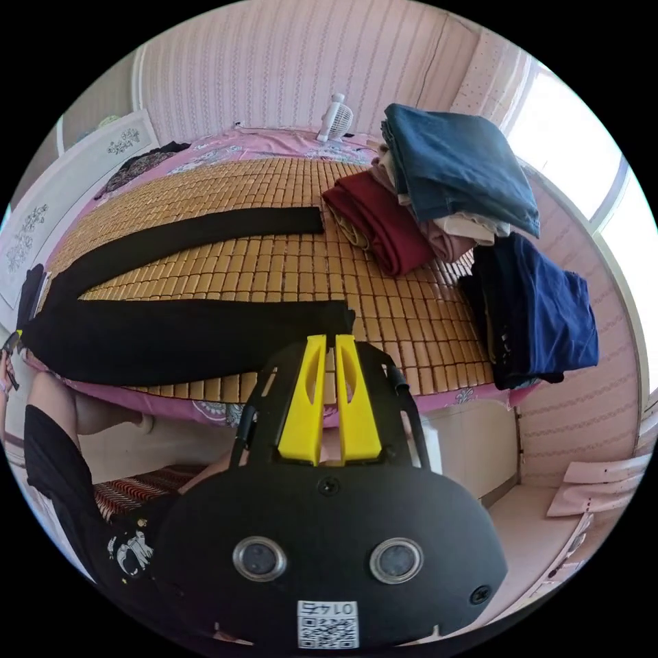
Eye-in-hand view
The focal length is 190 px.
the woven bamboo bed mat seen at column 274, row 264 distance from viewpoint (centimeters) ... 33.7
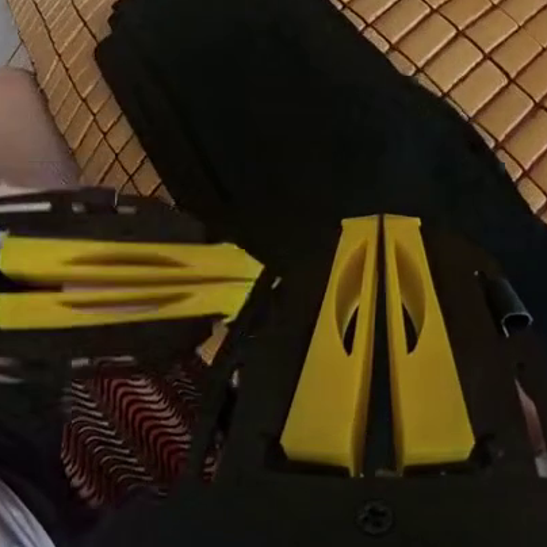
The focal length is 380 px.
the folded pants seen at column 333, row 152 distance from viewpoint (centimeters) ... 25.8
